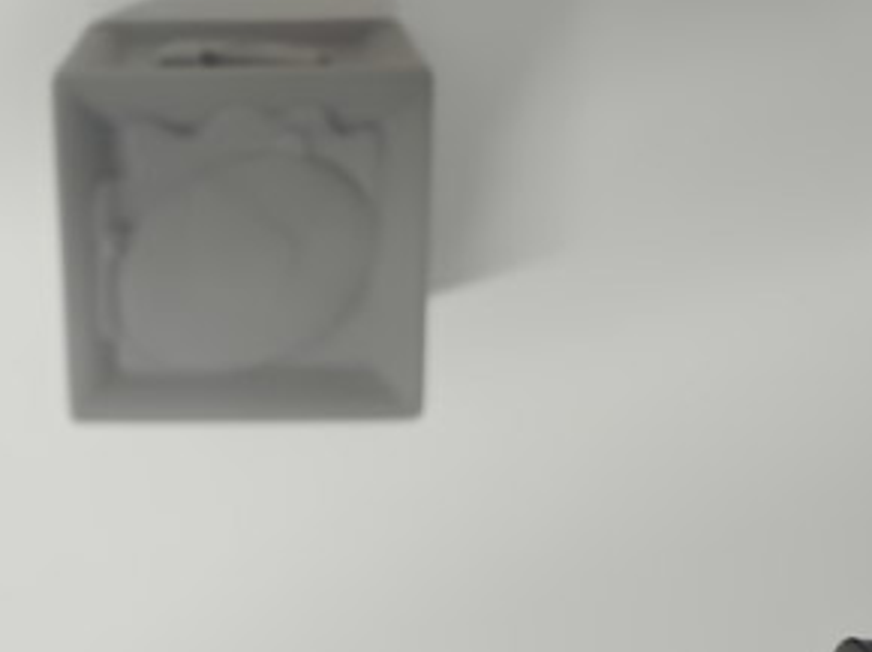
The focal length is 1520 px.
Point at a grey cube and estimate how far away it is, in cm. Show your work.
Position in the image: (239, 142)
Endpoints: (61, 204), (428, 204)
Span in the image = 428 - 61 = 367 px
Physical span ≈ 5.3 cm
Distance = focal length · physical span / span in the image = 1520 · 5.3 / 367 = 22.0 cm
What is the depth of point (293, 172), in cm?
22.0
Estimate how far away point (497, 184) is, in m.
0.273
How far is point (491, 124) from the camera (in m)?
0.270
